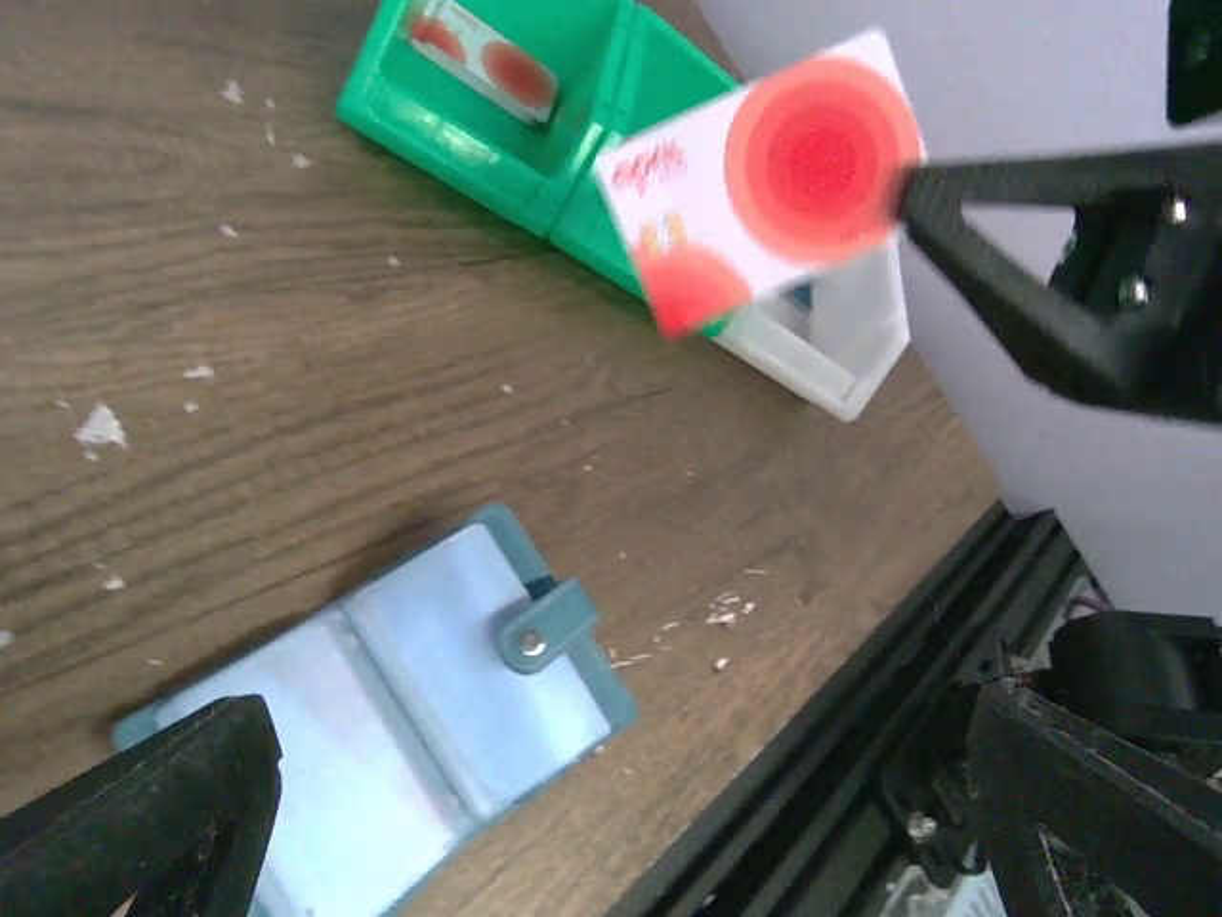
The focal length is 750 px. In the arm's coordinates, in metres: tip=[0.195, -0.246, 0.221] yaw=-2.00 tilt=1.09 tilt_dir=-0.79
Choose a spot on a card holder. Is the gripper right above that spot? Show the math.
Card holder: pixel (443, 688)
Where the gripper would land: (282, 842)
Error right in the picture ≈ 0.045 m
Error up in the picture ≈ 0.053 m
Picture right, in the arm's axes = (cos(yaw), sin(yaw)) = (cos(-2.00), sin(-2.00)) = (-0.416, -0.909)
Picture up, in the arm's axes = (-sin(yaw), cos(yaw)) = (0.909, -0.416)
Move = error right * picture right + error up * picture up = 0.045 * (-0.416, -0.909) + 0.053 * (0.909, -0.416) = (0.029, -0.063) m
Goal = tip + move = (0.195, -0.246) + (0.029, -0.063) = (0.224, -0.309) m
Distance to move = sqrt(0.029^2 + (-0.063)^2) = 0.069 m
Lined up (within 0.02 m)? 0.069 >= 0.02, so no
